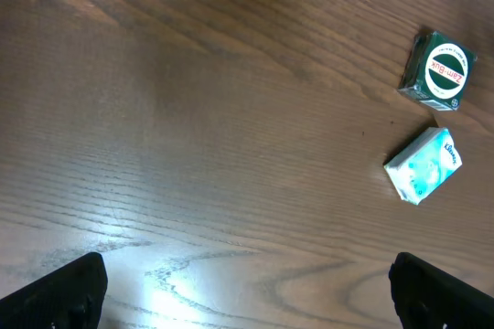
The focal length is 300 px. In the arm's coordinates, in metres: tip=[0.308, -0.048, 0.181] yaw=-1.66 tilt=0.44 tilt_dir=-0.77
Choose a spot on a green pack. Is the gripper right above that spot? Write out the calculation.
Green pack: at (435, 79)
Where the gripper would land: (185, 177)
Offset right in the picture: about 0.254 m
Offset up in the picture: about 0.100 m
Picture right, in the arm's axes = (cos(yaw), sin(yaw)) = (cos(-1.66), sin(-1.66)) = (-0.089, -0.996)
Picture up, in the arm's axes = (-sin(yaw), cos(yaw)) = (0.996, -0.089)
Move = offset right * picture right + offset up * picture up = 0.254 * (-0.089, -0.996) + 0.100 * (0.996, -0.089) = (0.077, -0.262) m
Target = tip + move = (0.308, -0.048) + (0.077, -0.262) = (0.385, -0.310) m
Distance to move = sqrt(0.077^2 + (-0.262)^2) = 0.273 m
Lined up (within 0.02 m)? 0.273 >= 0.02, so no
